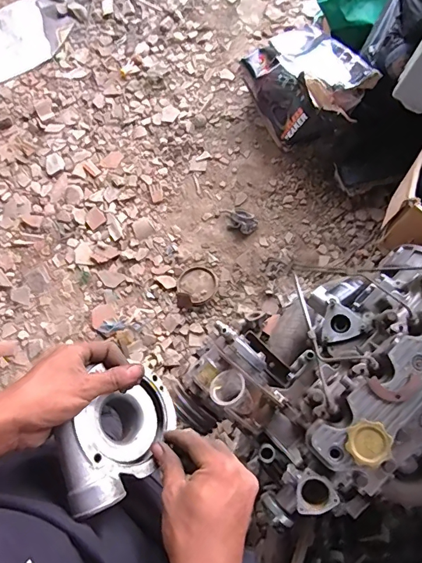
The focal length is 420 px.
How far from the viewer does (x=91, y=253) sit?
1.515 meters

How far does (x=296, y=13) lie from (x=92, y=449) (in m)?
1.940

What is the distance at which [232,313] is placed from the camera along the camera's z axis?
1449 mm

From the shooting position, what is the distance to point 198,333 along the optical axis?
4.706 feet

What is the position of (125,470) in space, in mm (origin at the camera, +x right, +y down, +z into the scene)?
(-83, 182, 402)

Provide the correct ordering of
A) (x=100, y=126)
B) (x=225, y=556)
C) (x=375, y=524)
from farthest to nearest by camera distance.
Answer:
(x=100, y=126) → (x=375, y=524) → (x=225, y=556)

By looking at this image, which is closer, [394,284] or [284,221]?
[394,284]

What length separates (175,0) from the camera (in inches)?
72.41

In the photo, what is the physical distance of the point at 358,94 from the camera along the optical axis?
140.2 cm

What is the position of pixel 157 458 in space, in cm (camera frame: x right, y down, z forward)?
(-5.4, 17.9, 42.3)

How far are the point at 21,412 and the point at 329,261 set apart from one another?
4.204ft

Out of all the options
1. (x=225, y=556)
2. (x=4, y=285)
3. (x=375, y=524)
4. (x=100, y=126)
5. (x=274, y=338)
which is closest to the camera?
(x=225, y=556)

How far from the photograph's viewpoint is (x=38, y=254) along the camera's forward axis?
1525mm

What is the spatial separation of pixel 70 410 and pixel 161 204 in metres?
1.272

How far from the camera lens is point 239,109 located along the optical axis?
65.64 inches

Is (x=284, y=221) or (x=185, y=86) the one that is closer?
(x=284, y=221)

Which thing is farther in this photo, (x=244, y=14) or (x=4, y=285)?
(x=244, y=14)

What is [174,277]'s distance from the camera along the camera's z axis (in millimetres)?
1497

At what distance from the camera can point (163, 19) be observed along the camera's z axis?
1.805 meters

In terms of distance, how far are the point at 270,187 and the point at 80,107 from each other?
830mm

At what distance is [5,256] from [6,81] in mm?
788

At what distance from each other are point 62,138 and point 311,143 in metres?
0.968

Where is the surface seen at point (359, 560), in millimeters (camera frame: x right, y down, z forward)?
(336, 632, 948)
